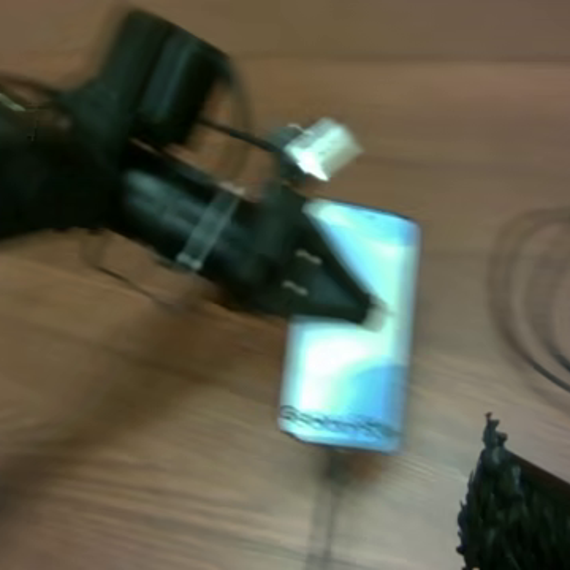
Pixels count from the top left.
Query: Is the phone seen at (347, 358) found on the right side of the jaws from the camera's view? Write 1 for yes and 0 for no.
Result: 1
Query: Distance the end effector must still advance to draw even with the phone seen at (347, 358) (centimeters)? Round it. Number only.
Result: 21
